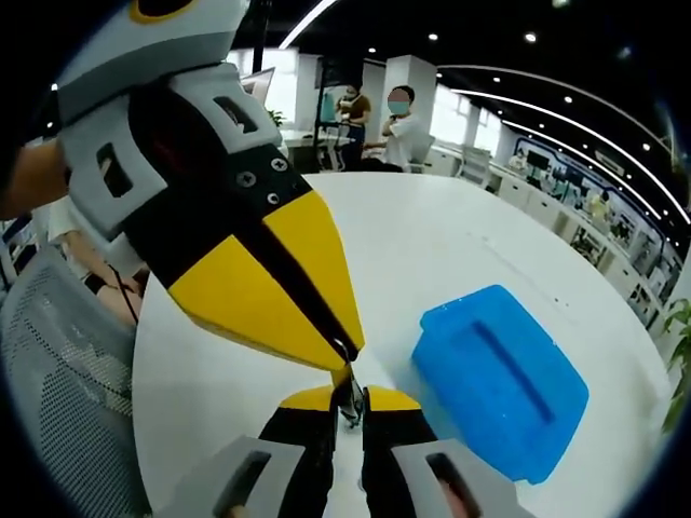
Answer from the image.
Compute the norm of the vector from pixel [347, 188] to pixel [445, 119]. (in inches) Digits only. 183.7
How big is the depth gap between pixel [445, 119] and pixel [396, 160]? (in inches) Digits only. 73.6
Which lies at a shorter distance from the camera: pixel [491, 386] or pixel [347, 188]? pixel [491, 386]
